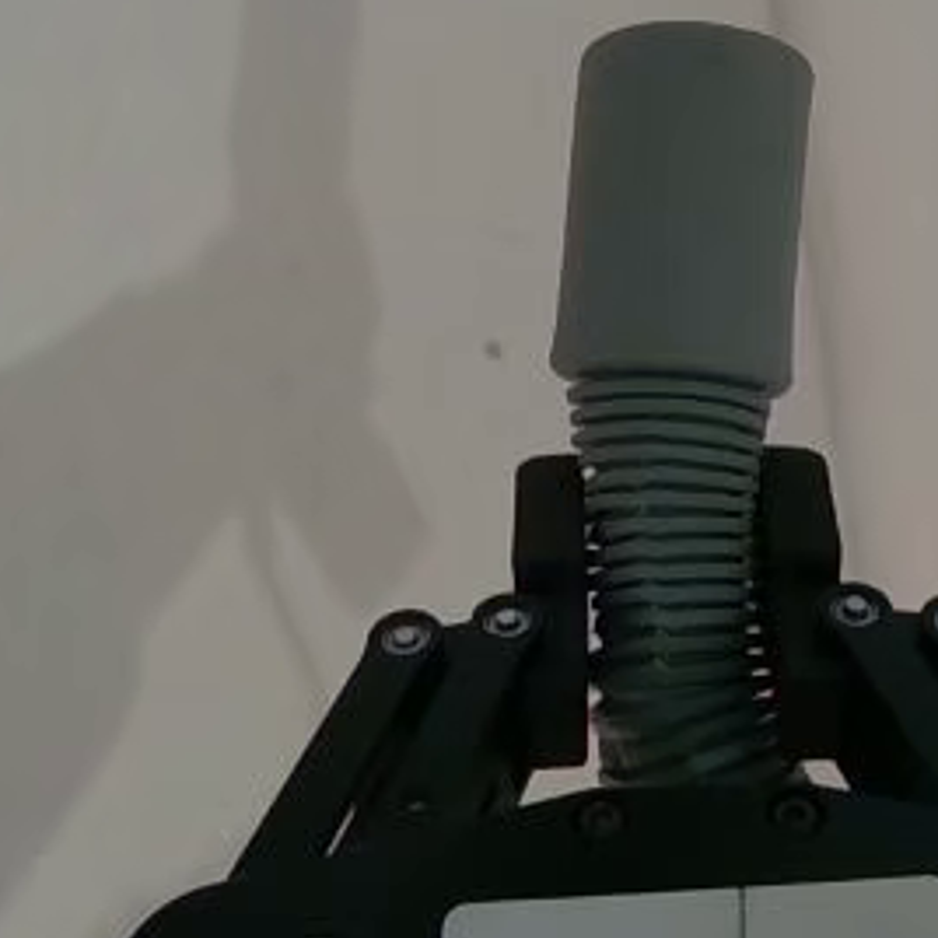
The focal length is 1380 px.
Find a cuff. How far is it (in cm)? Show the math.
Location: (684, 197)
Endpoints: (670, 371), (699, 22)
Apparent size = sqrt((699 - 670)^2 + (371 - 22)^2) = 350 px
Actual size: about 4.3 cm
Depth = focal length * actual size / apparent size = 1380 * 4.3 / 350 = 17.0 cm
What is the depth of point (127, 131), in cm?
25.7
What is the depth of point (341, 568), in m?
0.28
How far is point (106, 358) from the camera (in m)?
0.25
